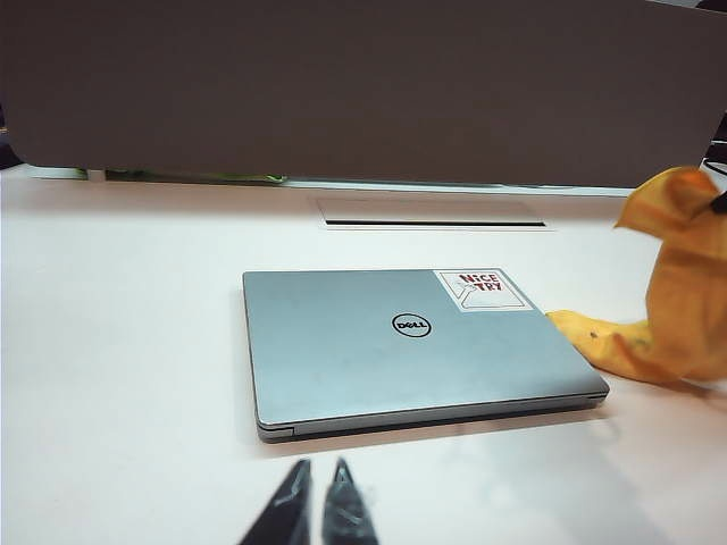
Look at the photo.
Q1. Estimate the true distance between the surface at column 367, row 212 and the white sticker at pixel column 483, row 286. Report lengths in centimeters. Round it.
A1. Somewhere around 26 cm.

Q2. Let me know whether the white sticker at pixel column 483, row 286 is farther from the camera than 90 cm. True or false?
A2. false

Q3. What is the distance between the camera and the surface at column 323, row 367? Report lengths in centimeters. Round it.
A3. Around 45 cm.

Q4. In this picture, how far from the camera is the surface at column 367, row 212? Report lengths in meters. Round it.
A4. 0.80 m or so.

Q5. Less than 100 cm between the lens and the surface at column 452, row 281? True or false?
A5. true

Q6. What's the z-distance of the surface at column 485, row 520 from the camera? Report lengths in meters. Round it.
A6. Roughly 0.37 m from the viewpoint.

